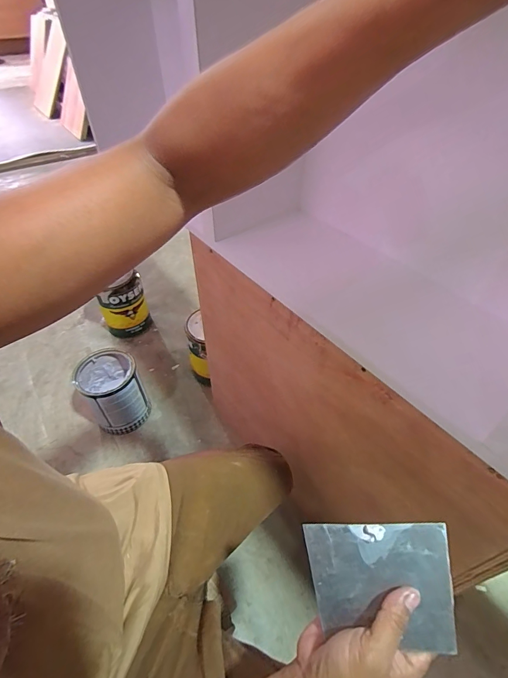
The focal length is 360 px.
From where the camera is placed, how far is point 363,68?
0.187 meters

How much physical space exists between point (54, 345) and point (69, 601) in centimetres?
120.6

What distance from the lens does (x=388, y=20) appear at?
168mm

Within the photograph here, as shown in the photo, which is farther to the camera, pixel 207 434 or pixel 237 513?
pixel 207 434

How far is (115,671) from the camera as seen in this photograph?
0.370 meters

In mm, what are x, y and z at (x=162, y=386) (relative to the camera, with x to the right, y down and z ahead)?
(-307, 160, 1192)

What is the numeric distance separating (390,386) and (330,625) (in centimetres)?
25.1

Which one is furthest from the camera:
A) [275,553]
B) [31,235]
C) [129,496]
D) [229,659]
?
[275,553]

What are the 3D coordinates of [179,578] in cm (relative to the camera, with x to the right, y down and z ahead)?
(-9.9, 32.1, 47.7)

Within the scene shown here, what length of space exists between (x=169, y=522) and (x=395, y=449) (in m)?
0.337

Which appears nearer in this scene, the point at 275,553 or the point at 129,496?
the point at 129,496

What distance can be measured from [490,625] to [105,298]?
132.1 centimetres

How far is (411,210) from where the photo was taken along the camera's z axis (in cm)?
53.8

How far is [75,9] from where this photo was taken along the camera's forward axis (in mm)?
853

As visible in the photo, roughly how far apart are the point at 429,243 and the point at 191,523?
0.546 meters

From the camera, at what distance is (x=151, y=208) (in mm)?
263

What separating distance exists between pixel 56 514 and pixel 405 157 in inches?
24.26

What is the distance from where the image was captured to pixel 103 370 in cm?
107.0

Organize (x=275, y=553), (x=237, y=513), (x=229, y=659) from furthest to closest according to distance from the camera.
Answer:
(x=275, y=553) → (x=237, y=513) → (x=229, y=659)

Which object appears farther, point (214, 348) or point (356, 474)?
point (214, 348)

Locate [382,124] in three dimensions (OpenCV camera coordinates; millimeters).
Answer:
(187, -312, 518)

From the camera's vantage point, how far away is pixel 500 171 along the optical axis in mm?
434

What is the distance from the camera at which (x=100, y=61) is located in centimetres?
99.0
